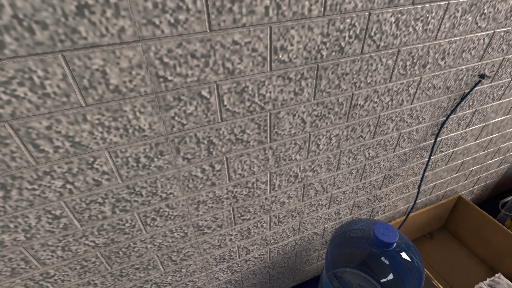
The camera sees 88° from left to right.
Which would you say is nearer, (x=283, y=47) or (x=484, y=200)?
(x=283, y=47)

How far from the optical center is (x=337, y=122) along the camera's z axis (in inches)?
24.46

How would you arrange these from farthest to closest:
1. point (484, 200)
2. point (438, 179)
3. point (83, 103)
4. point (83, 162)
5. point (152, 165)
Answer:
point (484, 200) > point (438, 179) > point (152, 165) > point (83, 162) > point (83, 103)

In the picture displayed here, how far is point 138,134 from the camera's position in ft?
1.48

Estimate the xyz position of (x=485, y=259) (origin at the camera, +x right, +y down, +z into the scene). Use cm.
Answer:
(93.9, 47.3, 109.0)

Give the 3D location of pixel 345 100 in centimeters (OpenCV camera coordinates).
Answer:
(19.9, -9.7, 59.1)

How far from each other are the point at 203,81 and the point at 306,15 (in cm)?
20.5

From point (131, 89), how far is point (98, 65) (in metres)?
0.05

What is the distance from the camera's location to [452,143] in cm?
89.1

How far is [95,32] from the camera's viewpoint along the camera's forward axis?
34.9 centimetres

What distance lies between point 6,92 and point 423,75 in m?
0.80

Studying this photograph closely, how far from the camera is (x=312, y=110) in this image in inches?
22.47

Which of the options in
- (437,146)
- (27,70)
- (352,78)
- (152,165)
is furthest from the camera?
(437,146)

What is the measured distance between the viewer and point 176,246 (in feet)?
2.15

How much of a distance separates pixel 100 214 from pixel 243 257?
0.44 meters

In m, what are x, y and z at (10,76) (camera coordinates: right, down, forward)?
(-0.315, -0.087, 0.342)

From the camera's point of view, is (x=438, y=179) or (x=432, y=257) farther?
(x=432, y=257)

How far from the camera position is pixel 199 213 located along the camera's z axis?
0.62 metres

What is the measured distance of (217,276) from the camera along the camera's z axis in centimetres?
80.5

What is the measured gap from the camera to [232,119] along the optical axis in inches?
20.07

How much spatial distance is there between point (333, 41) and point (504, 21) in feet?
1.61

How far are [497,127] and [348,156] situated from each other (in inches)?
26.20

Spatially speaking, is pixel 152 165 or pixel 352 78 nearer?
pixel 152 165
